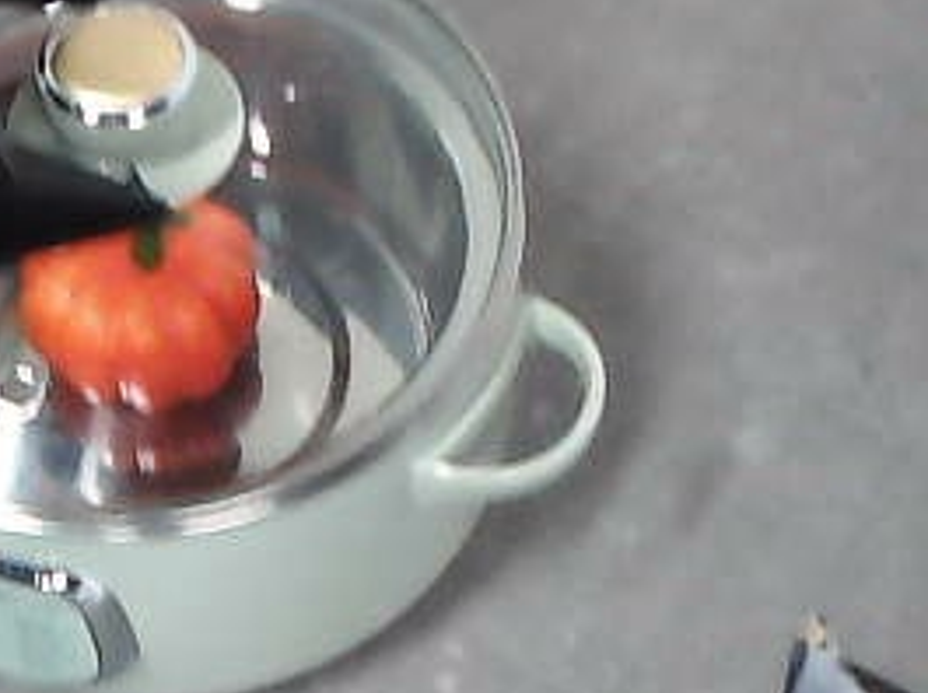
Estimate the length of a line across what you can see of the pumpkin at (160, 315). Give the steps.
True span ≈ 7.7 cm
Edge pixels: (39, 353), (260, 284)
Span in the image = sqrt((260 - 39)^2 + (353 - 284)^2) = 232 px
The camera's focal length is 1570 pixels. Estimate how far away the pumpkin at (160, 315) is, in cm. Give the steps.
Distance from the camera = focal length * true span / span in the image = 1570 * 7.7 / 232 = 52.1 cm
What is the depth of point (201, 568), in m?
0.441
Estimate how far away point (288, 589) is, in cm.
46.4
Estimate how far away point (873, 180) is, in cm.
65.4
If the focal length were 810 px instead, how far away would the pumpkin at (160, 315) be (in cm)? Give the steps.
Distance from the camera = focal length * true span / span in the image = 810 * 7.7 / 232 = 26.9 cm
